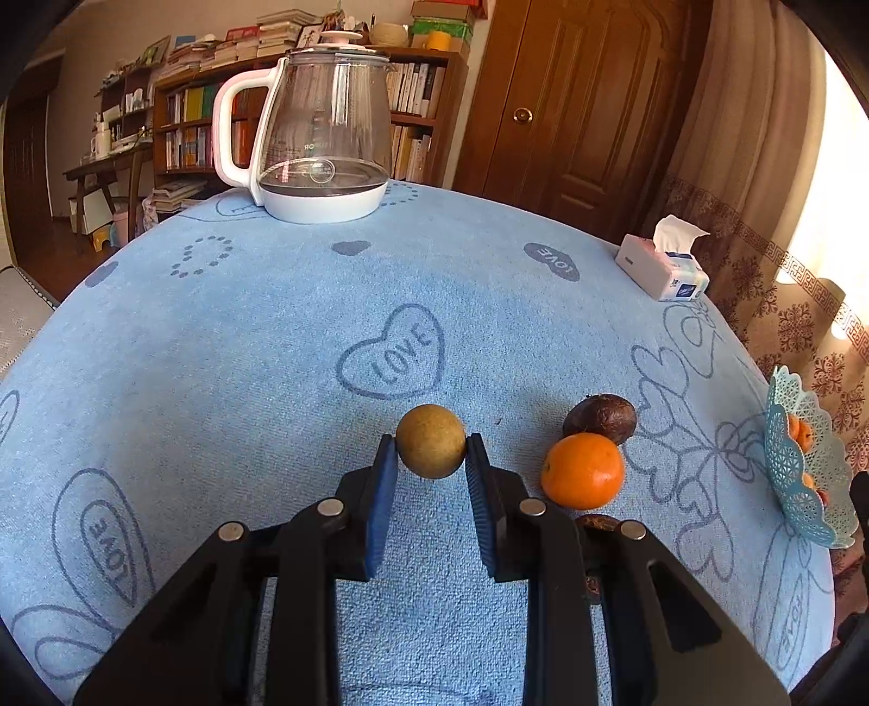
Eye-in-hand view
Q: Sweeping the gripper from the image's left edge toward its right edge, which object does it meet first, the dark brown fruit near (608, 415) or the small round tan-green fruit near (429, 435)?
A: the small round tan-green fruit
Q: From the camera's viewpoint, should the small round tan-green fruit near (429, 435) be moved left or right to close the sideways gap to the dark brown fruit near (608, 415)?
A: right
